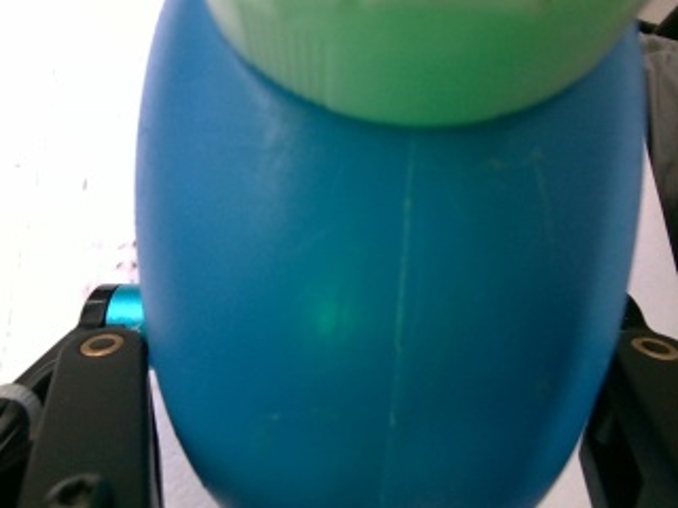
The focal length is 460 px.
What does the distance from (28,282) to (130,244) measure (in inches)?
1.96

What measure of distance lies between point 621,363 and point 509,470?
24 millimetres

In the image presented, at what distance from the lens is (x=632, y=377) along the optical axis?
0.068m

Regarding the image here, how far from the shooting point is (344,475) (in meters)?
0.060

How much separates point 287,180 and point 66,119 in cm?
23.0

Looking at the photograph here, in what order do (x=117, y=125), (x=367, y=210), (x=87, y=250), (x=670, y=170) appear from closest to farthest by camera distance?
(x=367, y=210) → (x=87, y=250) → (x=117, y=125) → (x=670, y=170)

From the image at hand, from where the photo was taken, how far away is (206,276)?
0.060m

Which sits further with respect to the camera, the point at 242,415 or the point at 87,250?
the point at 87,250

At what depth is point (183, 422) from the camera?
6.8 centimetres

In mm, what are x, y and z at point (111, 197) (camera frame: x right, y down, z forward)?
(-111, -27, 217)

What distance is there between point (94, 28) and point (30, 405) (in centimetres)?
25.0

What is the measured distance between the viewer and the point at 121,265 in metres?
0.207

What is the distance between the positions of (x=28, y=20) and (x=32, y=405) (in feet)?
0.890

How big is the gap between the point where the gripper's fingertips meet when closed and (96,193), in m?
0.164

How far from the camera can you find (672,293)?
21.1 centimetres

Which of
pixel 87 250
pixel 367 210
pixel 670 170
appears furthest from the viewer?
pixel 670 170

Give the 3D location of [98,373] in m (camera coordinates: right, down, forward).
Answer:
(-0.037, 0.019, 0.069)

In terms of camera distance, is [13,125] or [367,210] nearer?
[367,210]

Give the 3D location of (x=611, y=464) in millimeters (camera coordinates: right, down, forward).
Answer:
(40, 31, 70)

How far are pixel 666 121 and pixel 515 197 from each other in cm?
29.4

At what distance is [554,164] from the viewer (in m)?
0.054

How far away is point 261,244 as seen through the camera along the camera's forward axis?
0.185ft

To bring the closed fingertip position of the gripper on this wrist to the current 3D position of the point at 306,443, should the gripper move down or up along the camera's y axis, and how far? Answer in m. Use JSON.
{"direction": "down", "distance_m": 0.017}

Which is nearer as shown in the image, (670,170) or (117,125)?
(117,125)

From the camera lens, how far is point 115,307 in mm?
93

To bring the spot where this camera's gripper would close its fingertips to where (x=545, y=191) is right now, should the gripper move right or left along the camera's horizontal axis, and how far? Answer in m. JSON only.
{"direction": "right", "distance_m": 0.021}

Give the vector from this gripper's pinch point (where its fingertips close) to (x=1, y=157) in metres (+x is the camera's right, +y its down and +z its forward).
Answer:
(-0.175, -0.057, 0.108)
